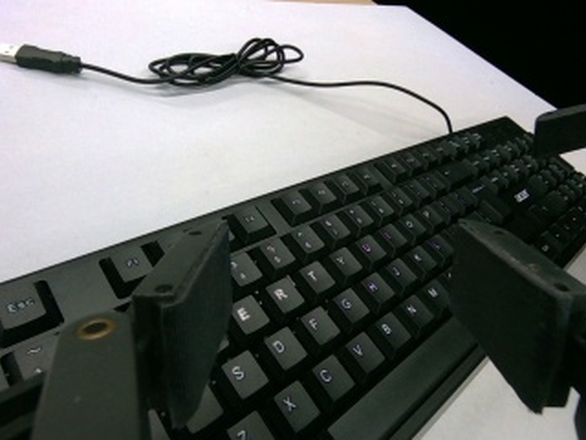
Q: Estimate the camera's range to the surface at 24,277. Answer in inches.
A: 5.8 inches
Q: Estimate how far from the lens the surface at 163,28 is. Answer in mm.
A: 342 millimetres
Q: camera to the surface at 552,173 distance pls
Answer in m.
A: 0.329 metres
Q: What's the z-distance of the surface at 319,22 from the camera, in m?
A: 0.454 metres
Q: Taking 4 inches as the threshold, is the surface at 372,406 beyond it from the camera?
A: Yes
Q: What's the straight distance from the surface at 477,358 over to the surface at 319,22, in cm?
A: 40.2 centimetres
